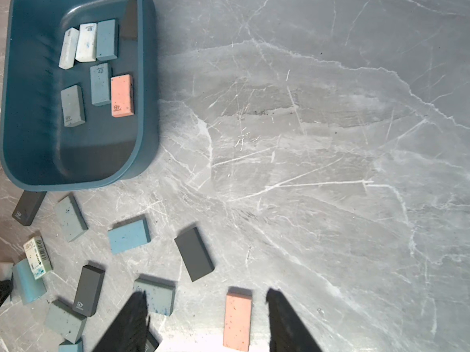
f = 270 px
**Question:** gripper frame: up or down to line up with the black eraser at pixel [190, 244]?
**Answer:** down

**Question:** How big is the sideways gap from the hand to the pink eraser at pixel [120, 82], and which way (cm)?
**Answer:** 10.5 left

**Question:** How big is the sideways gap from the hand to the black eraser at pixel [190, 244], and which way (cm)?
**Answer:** 1.9 left

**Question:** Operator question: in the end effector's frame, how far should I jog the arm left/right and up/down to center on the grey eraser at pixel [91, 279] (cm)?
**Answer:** 13.0 left, 16.3 down

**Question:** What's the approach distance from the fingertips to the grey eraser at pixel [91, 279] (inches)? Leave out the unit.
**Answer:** 5.7

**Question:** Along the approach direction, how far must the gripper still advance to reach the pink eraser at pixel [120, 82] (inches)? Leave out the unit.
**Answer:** 10.2

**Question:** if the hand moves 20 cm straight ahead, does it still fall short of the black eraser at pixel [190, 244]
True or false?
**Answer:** false

